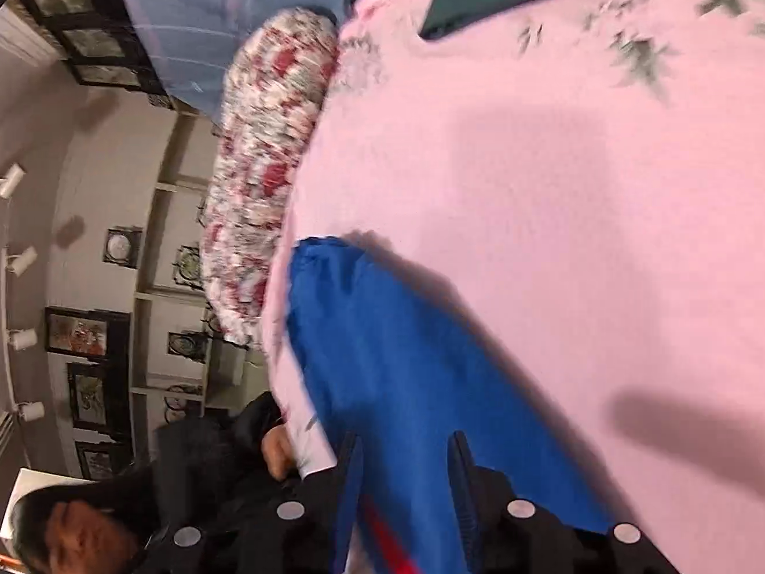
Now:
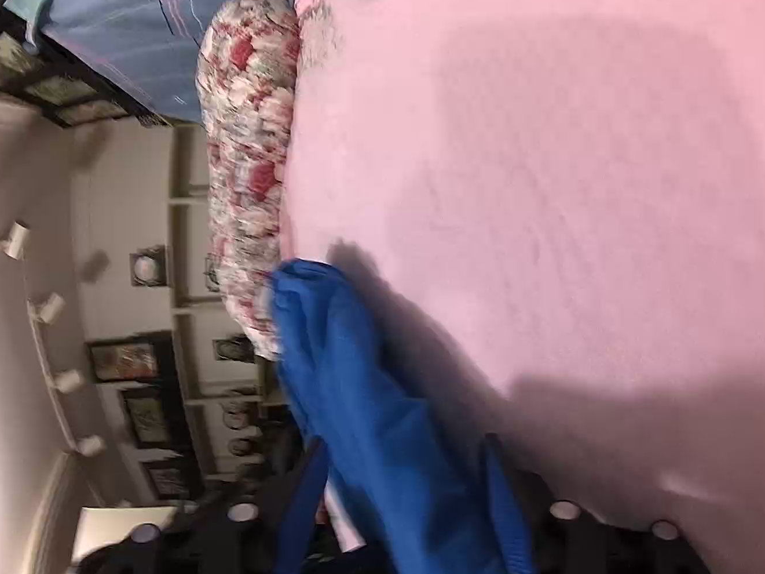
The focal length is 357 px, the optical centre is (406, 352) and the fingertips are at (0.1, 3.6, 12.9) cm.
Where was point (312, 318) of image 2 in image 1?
[338, 274]
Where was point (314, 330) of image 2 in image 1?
[340, 283]
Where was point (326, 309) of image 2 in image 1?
[352, 269]
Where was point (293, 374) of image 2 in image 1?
[304, 331]
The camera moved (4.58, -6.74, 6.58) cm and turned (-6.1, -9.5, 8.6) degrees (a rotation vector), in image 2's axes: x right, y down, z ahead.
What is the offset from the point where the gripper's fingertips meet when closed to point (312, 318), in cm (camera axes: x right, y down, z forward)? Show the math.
Same point in image 1: (338, 274)
Lens distortion: small
Without the rotation = (338, 274) rotated by (6.1, 9.5, -8.6) degrees = (383, 242)
Disparity in y = 242 − 318 = -76 px
Pixels from centre = 242 − 352 = -110 px
Depth = (focal length × move down − pixels from centre × move ahead) ÷ disparity = (357 × (-6.74) − (-110) × 6.58) ÷ (-76) = (-2406.18 − (-723.8)) ÷ (-76) = -1682.38 ÷ (-76) = 22.1 cm
Right of the camera ≈ -6.0 cm
Down from the camera ≈ -2.2 cm
Offset = (right, down, depth) − fingertips = (-6.0, -2.2, 22.1) − (0.1, 3.6, 12.9) = (-6.1, -5.8, 9.2) cm
Between the fingers? no
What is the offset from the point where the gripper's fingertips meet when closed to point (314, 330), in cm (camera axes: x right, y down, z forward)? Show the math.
Same point in image 1: (340, 283)
Lens distortion: small
Without the rotation = (340, 283) rotated by (6.1, 9.5, -8.6) degrees = (386, 251)
Disparity in y = 251 − 330 = -79 px
Pixels from centre = 251 − 352 = -101 px
Depth = (focal length × move down − pixels from centre × move ahead) ÷ disparity = (357 × (-6.74) − (-101) × 6.58) ÷ (-79) = (-2406.18 − (-664.58)) ÷ (-79) = -1741.6 ÷ (-79) = 22.0 cm
Right of the camera = (x − centre x) × depth ÷ focal length = (314 − 406) × 22.0 ÷ 357 = -5.7 cm
Down from the camera = (y − centre y) × depth ÷ focal length = (330 − 352) × 22.0 ÷ 357 = -1.4 cm
Offset = (right, down, depth) − fingertips = (-5.7, -1.4, 22.0) − (0.1, 3.6, 12.9) = (-5.8, -5.0, 9.1) cm
Between the fingers? no
